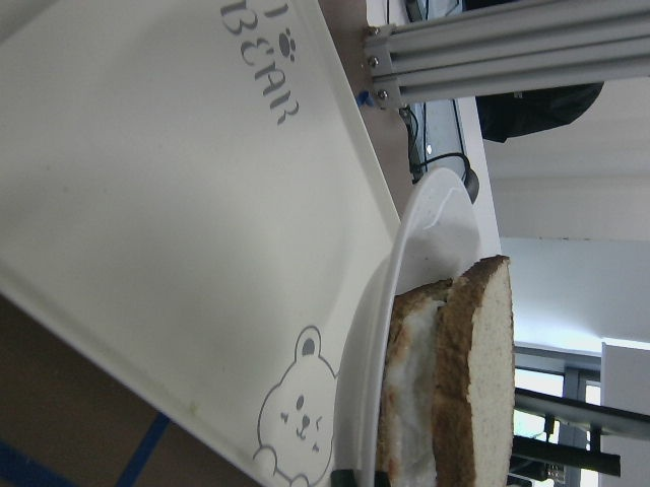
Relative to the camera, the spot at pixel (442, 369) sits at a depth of 19 centimetres.
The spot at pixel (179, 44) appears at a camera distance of 24 centimetres.
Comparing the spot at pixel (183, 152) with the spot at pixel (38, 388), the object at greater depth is the spot at pixel (183, 152).
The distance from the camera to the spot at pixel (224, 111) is 27 centimetres.
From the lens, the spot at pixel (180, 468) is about 25 centimetres away.
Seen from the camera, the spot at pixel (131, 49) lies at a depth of 21 centimetres.
